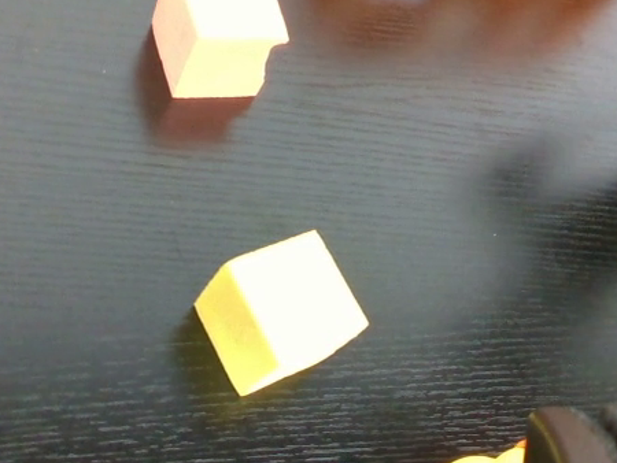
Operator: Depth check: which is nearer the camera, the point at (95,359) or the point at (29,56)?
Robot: The point at (95,359).
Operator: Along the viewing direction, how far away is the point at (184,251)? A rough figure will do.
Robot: Approx. 29 centimetres.
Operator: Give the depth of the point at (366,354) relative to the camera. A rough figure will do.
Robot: Approx. 30 centimetres.
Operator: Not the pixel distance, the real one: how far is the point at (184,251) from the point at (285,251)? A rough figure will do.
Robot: Approx. 5 centimetres.
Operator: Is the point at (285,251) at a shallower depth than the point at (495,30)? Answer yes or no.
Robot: Yes.
